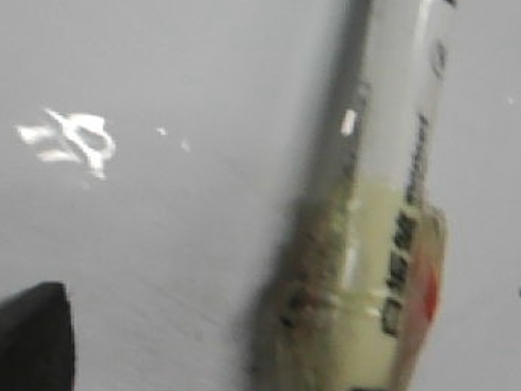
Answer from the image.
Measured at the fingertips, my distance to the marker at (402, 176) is 3 cm.
